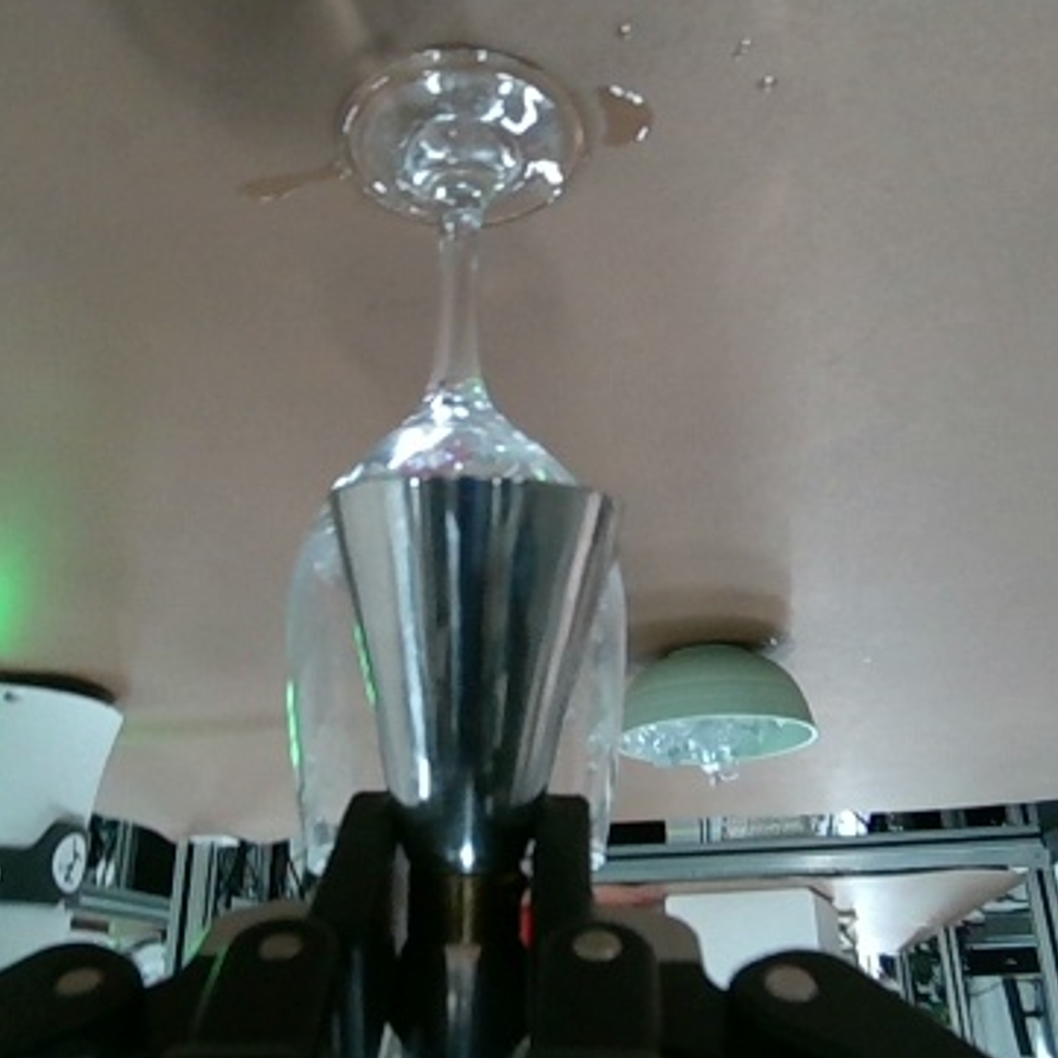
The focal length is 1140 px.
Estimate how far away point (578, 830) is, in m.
0.15
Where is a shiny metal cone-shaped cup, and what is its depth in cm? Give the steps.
Position in the image: (479, 572)
Opposite edges: (473, 482), (473, 871)
Size in pixels = 871 - 482 = 389 px
Physical size ~ 4.8 cm
Distance = focal length * physical size / size in pixels = 1140 * 4.8 / 389 = 14.1 cm
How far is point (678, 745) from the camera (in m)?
0.78
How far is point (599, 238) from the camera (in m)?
0.36
